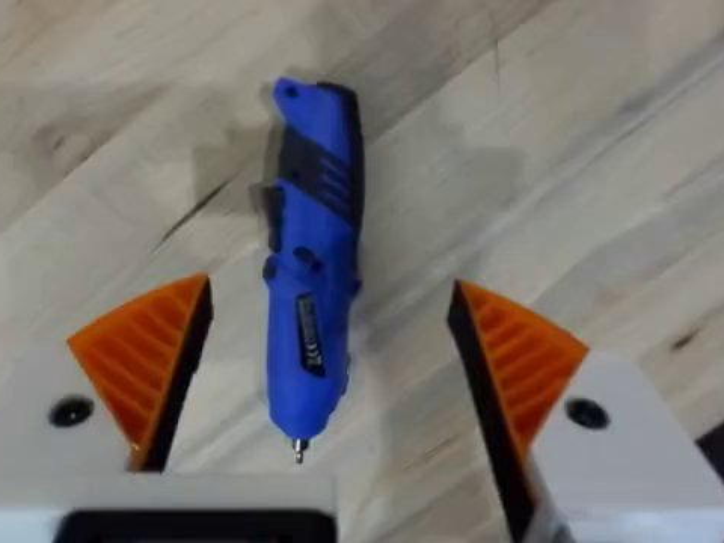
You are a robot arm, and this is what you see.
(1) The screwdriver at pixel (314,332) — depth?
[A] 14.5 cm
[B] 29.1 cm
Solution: B
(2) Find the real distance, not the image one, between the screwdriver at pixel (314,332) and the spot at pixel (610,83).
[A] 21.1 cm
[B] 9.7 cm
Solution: A
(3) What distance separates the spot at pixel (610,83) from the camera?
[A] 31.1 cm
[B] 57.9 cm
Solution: A
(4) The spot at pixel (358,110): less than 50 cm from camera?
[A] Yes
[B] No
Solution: A
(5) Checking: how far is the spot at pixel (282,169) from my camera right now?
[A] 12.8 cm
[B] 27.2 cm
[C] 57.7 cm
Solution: B
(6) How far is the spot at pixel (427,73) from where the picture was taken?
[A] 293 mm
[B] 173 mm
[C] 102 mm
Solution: A
